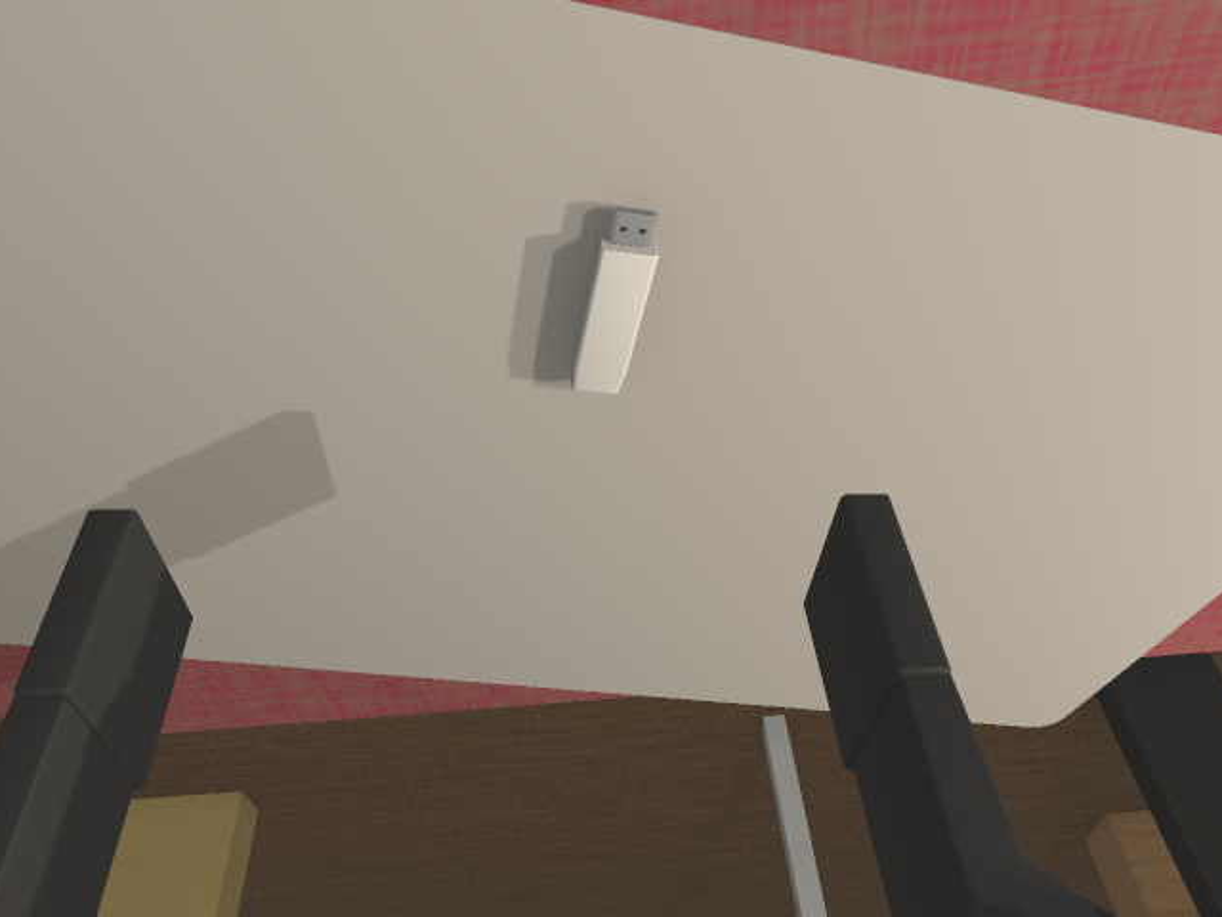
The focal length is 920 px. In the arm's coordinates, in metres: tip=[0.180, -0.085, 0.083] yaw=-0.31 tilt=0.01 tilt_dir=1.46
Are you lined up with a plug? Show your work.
Plug: at (613, 300)
Going straight down, the gripper lands at: (503, 262)
Gap right in the picture ≈ 0.021 m
Gap up in the picture ≈ -0.005 m
Picture right, in the arm's axes = (cos(yaw), sin(yaw)) = (cos(-0.31), sin(-0.31)) = (0.952, -0.305)
Picture up, in the arm's axes = (-sin(yaw), cos(yaw)) = (0.305, 0.952)
Move = gap right · picture right + gap up · picture up = 0.021 · (0.952, -0.305) + (-0.005) · (0.305, 0.952) = (0.018, -0.011) m
Target = tip + move = (0.180, -0.085) + (0.018, -0.011) = (0.198, -0.096) m
Distance to move = √(0.018² + (-0.011)²) = 0.021 m
Lined up (within 0.02 m)? 0.021 ≥ 0.02, so no
